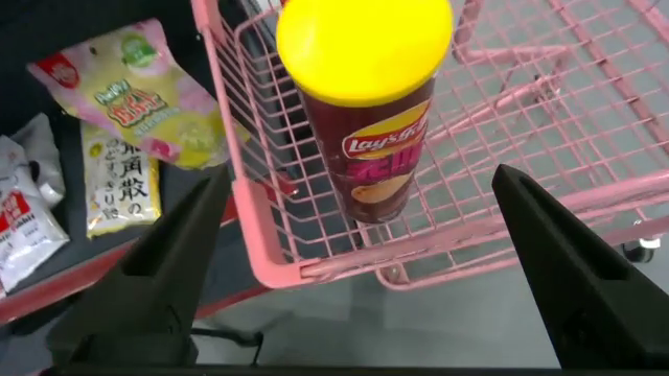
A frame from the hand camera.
The maroon can at (x=368, y=125) appears at a camera distance of 15.6 centimeters.
The distance between the camera and pixel (x=410, y=85) comes out to 13.6 centimeters.
Comparing pixel (x=215, y=38) with pixel (x=147, y=150), the nearer to the camera is pixel (x=215, y=38).
Along the camera's viewing axis, pixel (x=509, y=326) is 80.4 centimeters out.
The vector from pixel (x=532, y=323) to the maroon can at (x=368, y=125) has a length of 84.4 centimeters.
Seen from the camera, pixel (x=622, y=268) lies at a depth of 7.8 centimeters.
Judging by eye, pixel (x=532, y=323) is 79.2 centimeters from the camera.
Pixel (x=267, y=332) appears at a camera distance of 96.4 centimeters.
